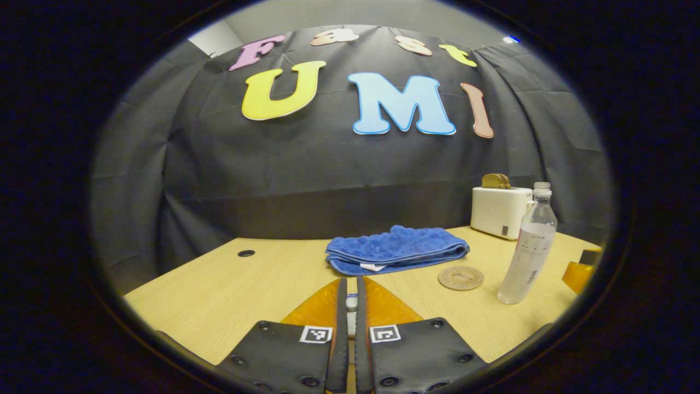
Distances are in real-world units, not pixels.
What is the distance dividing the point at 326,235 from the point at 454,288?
0.441 m

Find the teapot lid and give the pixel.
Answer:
[351, 301]

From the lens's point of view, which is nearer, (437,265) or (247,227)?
(437,265)

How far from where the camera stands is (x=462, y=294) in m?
0.213

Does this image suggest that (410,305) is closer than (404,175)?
Yes

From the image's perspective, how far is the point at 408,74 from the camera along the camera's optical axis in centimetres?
51.8

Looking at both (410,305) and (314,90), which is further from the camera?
(314,90)

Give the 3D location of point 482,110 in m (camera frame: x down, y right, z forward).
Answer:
(-0.477, 0.612, 0.520)

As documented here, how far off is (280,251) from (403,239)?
1.186 ft

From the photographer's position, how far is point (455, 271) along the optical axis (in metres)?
0.286

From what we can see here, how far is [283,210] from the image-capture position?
22.02 inches

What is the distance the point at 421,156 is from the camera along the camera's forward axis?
1.805 ft

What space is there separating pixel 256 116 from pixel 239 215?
0.422m

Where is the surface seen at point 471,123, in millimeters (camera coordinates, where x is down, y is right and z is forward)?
(-373, 511, 535)

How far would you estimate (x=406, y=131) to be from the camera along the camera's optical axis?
53.7 centimetres

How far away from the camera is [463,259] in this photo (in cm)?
33.3

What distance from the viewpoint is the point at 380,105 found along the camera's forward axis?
0.529 metres

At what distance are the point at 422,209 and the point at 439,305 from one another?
41.9cm
